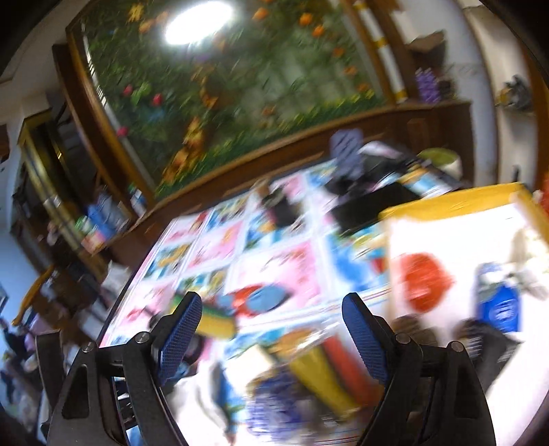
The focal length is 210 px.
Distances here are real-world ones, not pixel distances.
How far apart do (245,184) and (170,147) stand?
600mm

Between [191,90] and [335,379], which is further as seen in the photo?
[191,90]

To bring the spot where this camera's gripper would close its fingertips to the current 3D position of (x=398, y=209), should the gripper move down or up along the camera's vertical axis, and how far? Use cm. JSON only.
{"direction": "up", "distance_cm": 7.2}

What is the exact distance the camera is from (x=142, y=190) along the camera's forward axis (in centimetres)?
135.8

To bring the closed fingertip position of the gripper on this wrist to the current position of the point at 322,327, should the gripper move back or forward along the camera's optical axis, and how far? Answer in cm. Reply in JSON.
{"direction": "forward", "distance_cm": 7.9}

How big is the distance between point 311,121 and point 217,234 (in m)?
0.999

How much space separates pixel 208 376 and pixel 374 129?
1.383 meters

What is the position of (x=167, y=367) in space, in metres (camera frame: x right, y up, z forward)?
(-0.040, -0.050, 0.063)

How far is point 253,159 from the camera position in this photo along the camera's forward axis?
3.967 feet

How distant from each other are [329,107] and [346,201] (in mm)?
1056

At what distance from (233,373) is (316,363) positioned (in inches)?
3.47

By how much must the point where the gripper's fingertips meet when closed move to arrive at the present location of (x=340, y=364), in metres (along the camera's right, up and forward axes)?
(0.060, -0.074, 0.023)

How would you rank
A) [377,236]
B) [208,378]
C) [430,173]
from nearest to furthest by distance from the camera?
1. [208,378]
2. [377,236]
3. [430,173]

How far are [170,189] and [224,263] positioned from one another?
126.1 centimetres

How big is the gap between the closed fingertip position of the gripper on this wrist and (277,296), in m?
0.119

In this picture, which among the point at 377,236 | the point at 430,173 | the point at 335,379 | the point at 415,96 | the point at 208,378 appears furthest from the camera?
the point at 415,96

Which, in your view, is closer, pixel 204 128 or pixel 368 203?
pixel 368 203

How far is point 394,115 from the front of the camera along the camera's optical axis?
38.70 inches

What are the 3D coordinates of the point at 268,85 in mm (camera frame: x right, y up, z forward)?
(-14, 918, 1034)

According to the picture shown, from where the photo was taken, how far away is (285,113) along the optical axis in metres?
1.132

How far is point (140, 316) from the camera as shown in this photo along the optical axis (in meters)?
0.362

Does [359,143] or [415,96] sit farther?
[415,96]

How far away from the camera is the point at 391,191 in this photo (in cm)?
32.2

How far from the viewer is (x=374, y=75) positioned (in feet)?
2.986

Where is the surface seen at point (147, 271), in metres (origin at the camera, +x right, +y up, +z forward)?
(-0.335, -0.092, 0.496)

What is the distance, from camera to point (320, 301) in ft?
0.781

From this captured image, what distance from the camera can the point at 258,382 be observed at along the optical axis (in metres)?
0.148
